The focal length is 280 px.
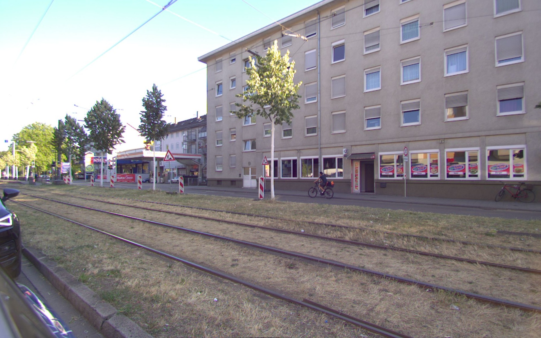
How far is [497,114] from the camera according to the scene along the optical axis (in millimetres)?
15615

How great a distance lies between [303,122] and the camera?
78.2 ft

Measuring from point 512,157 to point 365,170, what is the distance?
30.1 feet

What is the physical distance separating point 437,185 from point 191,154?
51758mm

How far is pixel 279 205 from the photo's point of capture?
12180 millimetres

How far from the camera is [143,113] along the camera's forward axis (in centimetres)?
1950

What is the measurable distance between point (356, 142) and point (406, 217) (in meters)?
12.9

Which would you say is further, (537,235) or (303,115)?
(303,115)

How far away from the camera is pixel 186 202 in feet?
47.8

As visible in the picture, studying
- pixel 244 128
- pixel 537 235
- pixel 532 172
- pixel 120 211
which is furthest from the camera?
pixel 244 128

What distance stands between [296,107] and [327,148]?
11.1 meters

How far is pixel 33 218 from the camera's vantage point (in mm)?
8629

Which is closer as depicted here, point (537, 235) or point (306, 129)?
point (537, 235)

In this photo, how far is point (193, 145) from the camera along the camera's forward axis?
6092 cm

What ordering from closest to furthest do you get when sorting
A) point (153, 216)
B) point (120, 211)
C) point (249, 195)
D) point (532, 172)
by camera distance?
point (153, 216) → point (120, 211) → point (532, 172) → point (249, 195)

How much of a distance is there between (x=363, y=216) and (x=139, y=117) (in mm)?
16116

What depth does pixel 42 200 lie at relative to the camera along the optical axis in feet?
54.9

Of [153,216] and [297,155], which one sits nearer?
[153,216]

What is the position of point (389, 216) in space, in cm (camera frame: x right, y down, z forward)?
(376, 143, 856)

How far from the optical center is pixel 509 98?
15.4 m

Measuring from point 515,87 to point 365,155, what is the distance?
28.5 feet

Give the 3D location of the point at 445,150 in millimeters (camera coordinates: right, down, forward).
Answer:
(10937, -1022, 17195)

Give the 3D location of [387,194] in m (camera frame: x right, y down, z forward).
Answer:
(8.36, 1.79, 19.33)
